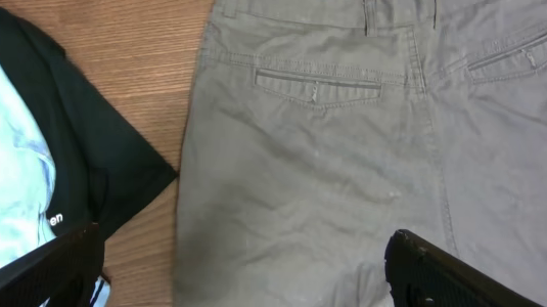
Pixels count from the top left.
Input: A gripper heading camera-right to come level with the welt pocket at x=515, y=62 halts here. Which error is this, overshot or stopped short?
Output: stopped short
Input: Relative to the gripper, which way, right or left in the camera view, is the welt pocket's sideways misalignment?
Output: right
